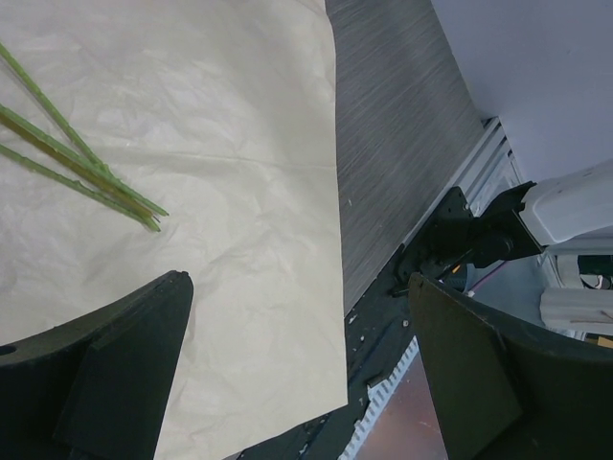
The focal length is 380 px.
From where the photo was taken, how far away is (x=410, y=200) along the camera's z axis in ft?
1.699

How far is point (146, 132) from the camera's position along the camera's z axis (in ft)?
1.014

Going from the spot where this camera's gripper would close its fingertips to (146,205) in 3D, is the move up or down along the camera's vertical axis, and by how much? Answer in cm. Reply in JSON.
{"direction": "up", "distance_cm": 4.0}

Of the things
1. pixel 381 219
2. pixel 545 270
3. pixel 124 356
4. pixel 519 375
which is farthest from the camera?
pixel 545 270

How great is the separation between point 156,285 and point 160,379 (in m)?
0.029

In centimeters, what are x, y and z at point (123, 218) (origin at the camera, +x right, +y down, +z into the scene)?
(-14.5, -1.1, 29.5)

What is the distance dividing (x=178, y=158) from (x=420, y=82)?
390 millimetres

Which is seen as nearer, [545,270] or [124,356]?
[124,356]

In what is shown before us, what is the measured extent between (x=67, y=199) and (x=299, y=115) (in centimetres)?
23.5

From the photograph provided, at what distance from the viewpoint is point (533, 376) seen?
6.9cm

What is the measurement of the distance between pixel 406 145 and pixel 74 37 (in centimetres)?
39.6

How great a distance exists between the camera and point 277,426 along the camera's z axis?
0.361 meters

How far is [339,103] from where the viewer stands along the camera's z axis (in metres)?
0.448

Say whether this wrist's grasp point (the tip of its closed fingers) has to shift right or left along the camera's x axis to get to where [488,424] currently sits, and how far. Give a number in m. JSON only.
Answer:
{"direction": "right", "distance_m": 0.045}

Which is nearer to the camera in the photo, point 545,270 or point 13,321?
point 13,321

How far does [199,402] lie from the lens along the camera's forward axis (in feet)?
1.049

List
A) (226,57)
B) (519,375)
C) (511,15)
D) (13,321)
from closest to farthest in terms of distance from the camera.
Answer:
1. (519,375)
2. (13,321)
3. (226,57)
4. (511,15)

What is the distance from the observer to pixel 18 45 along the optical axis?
261 millimetres

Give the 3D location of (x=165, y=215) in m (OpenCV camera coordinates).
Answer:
(-0.116, -0.014, 0.306)

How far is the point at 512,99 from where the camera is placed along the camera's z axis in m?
0.658

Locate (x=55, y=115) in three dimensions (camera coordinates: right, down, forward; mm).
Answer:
(-181, -84, 267)

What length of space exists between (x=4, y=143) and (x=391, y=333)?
1.396 feet

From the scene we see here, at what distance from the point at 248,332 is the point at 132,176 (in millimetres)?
170

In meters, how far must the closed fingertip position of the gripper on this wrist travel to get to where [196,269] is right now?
0.203

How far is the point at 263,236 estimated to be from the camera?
1.216 ft

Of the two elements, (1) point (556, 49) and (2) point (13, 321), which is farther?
(1) point (556, 49)

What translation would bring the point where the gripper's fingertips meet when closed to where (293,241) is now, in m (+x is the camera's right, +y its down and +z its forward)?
(-0.011, -0.009, 0.241)
